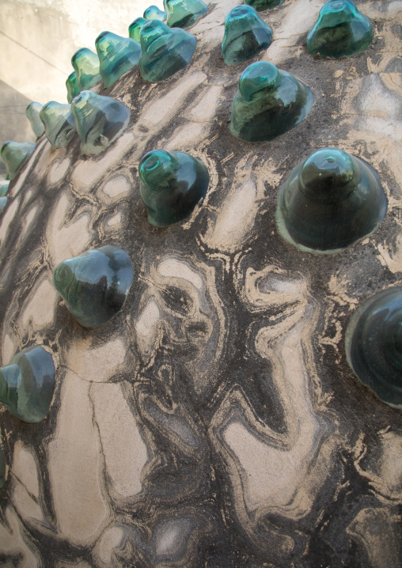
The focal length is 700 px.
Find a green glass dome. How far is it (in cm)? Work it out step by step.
Position in the image: (330, 202)
Opposite edges: (278, 229), (377, 176)
Span in the image = √((377 - 278)² + (229 - 176)²) = 112 px
True span ≈ 13.0 cm
Distance = focal length × true span / span in the image = 700 × 13.0 / 112 = 81.2 cm
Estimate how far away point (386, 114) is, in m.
0.894
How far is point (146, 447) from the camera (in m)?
0.864
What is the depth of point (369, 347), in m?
0.754
